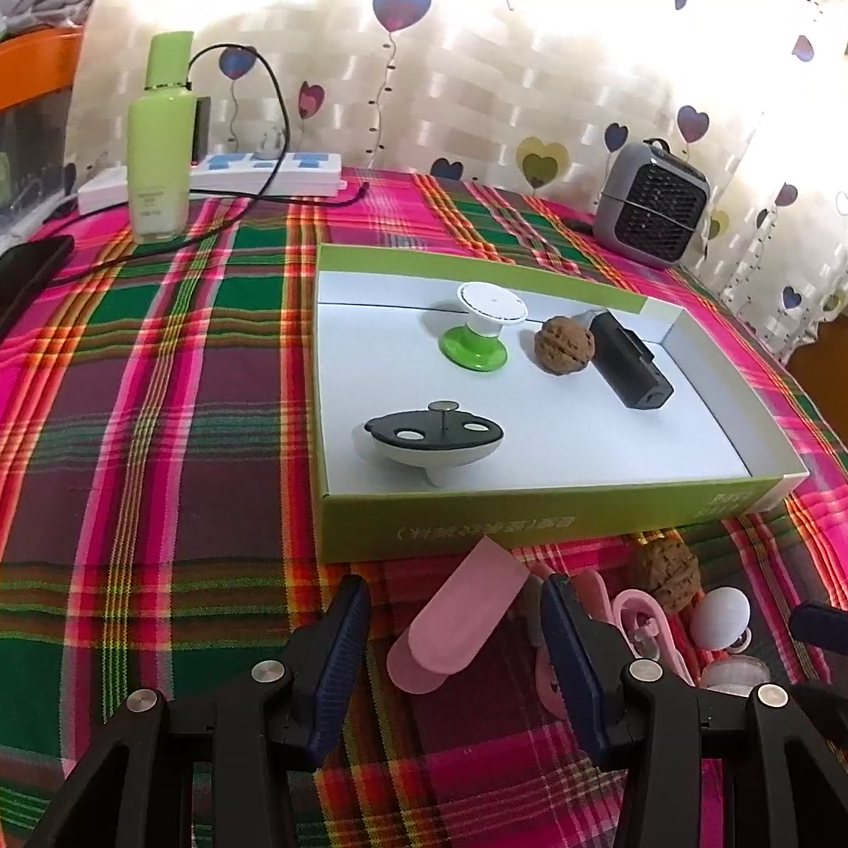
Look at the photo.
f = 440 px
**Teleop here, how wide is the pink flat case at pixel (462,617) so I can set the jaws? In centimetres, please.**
1.7 centimetres

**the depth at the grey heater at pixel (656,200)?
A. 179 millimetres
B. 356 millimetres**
B

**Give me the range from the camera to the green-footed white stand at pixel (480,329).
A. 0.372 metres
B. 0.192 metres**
B

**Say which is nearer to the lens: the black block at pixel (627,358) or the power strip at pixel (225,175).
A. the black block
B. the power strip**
A

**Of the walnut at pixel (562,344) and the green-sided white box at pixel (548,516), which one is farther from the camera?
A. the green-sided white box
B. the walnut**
B

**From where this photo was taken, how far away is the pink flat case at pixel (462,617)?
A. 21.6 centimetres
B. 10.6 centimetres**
B

